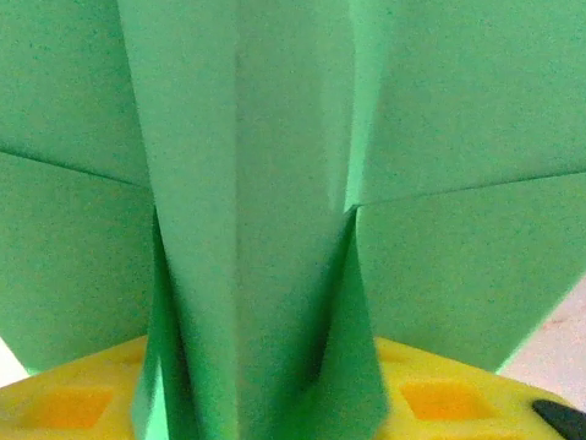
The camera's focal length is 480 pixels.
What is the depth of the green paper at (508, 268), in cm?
8.5
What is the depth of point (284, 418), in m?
0.089
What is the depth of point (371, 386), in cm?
6.8
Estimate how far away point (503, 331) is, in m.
0.084
